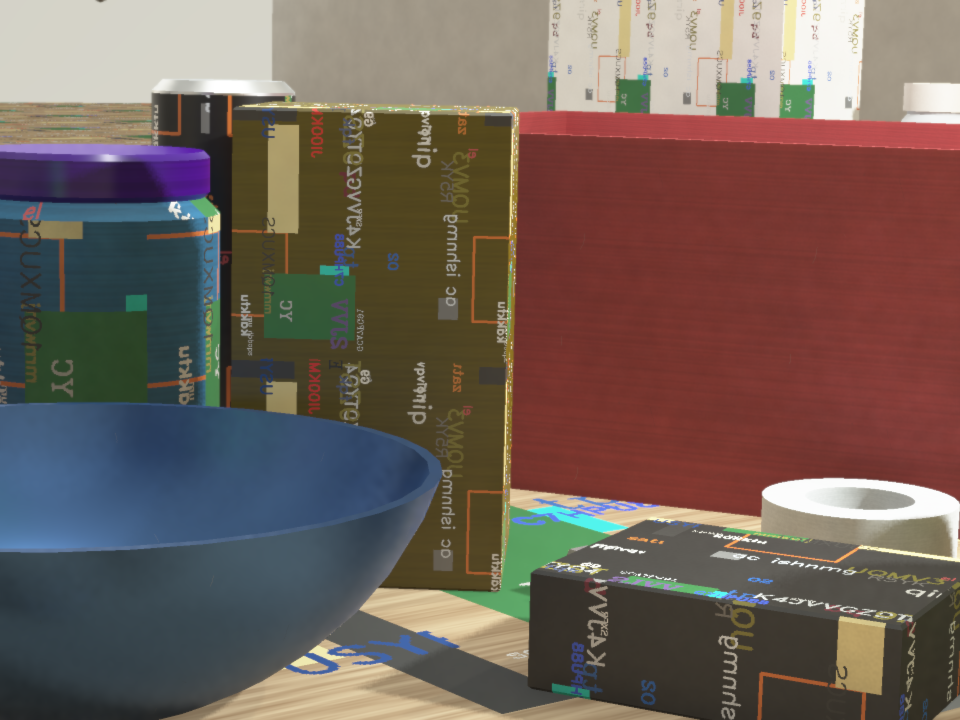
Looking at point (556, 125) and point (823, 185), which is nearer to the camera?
point (823, 185)

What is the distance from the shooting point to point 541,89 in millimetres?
4955

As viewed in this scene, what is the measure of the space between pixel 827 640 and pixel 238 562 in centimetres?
12.9

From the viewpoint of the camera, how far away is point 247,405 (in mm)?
561

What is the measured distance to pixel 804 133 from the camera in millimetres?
946

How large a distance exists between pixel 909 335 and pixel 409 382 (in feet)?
0.567

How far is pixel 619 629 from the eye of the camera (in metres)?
0.466

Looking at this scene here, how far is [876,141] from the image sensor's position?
0.933 metres

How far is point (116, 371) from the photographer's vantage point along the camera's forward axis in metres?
0.635

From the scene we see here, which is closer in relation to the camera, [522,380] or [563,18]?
[522,380]

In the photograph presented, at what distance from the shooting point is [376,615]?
54.0 cm

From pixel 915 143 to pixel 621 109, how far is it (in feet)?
0.612

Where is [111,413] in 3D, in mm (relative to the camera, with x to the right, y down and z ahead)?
(-99, 14, 554)

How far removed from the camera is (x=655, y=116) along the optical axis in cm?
97.4

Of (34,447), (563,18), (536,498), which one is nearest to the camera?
(34,447)

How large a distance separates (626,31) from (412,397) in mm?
537

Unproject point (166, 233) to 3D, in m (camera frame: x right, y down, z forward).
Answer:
(-0.097, -0.039, 0.637)
